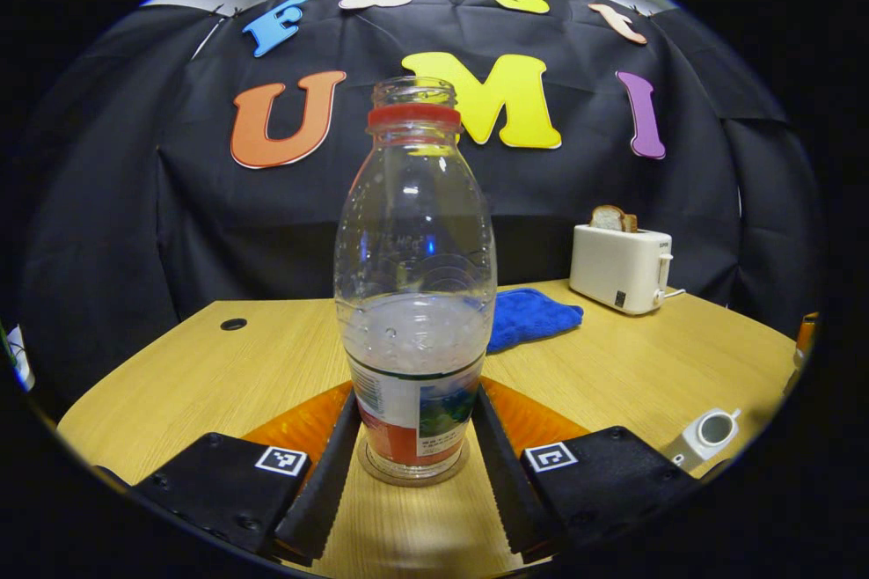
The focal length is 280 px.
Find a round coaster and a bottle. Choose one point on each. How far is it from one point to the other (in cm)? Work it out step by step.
Round coaster: at (368, 457), depth ≈ 14.5 cm
Bottle: at (414, 243), depth ≈ 8.2 cm
Offset across the image ≈ 15.9 cm
Depth offset = 14.5 − 8.2 = 6.3 cm
Total distance = √(offset across the image² + depth offset²) = √(15.9² + 6.3²) = 17.1 cm
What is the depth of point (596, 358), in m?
0.272
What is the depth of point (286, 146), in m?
0.489
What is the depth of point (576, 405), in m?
0.201
